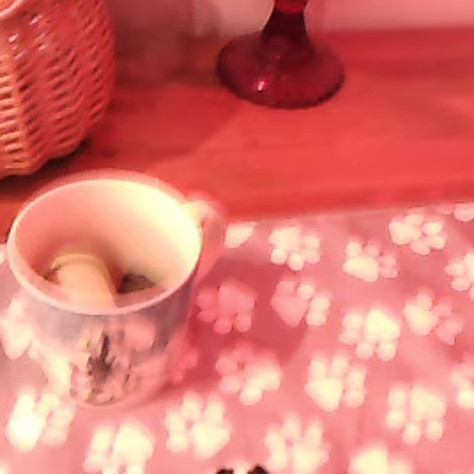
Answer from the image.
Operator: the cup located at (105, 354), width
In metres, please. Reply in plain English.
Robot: The cup located at (105, 354): about 0.082m.
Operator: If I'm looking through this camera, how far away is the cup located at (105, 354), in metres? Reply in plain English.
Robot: Roughly 0.345m from the viewpoint.
